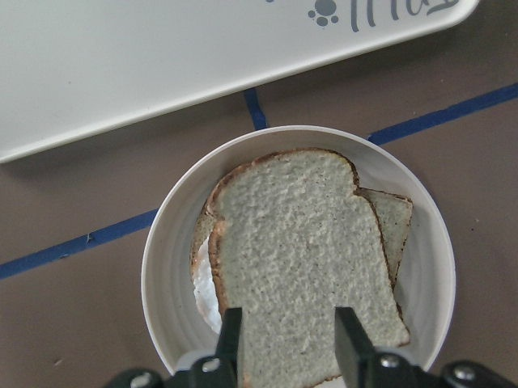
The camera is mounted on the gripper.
**Question:** how far is the hand from the plate located at column 425, row 287 at the finger tips
Measure in inches. A rough figure will do.
**Answer:** 5in

**Question:** If the end effector travels 2in straight along where it's pointed, does it stop short of the bread located at column 295, row 246? Yes or no?
**Answer:** yes

**Question:** So if I just push forward from here, do I pass within 2in of the bread located at column 295, row 246? Yes or no?
**Answer:** yes

